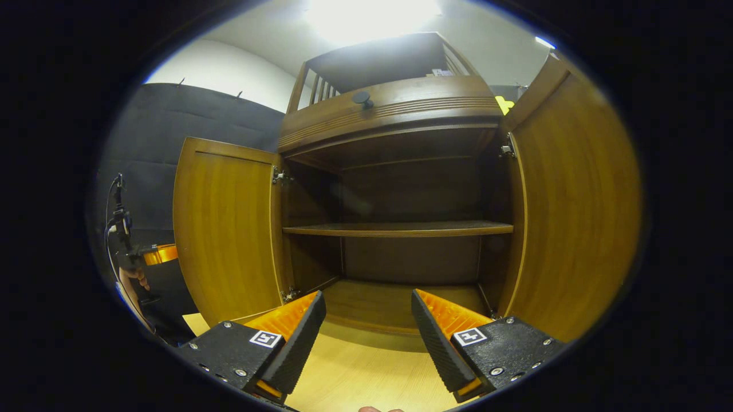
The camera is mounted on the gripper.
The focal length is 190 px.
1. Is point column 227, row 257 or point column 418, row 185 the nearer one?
Point column 227, row 257
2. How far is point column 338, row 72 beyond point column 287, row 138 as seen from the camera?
20.1 cm
